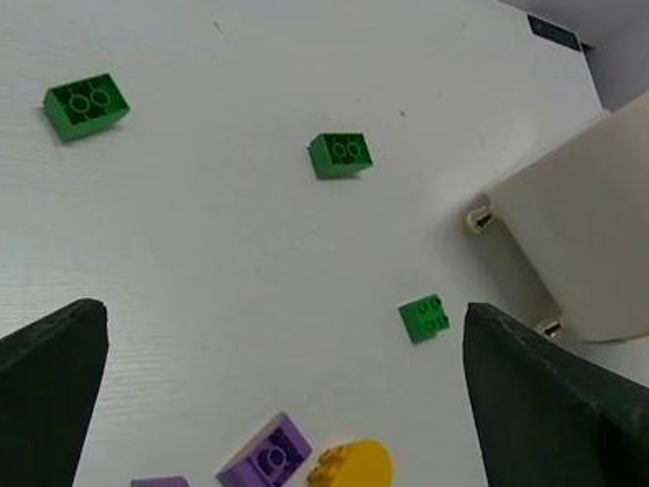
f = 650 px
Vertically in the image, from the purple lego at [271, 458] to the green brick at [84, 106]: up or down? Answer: up
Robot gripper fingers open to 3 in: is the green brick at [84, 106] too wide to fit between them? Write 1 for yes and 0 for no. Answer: 0
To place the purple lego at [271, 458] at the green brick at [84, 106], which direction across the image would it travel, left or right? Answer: left
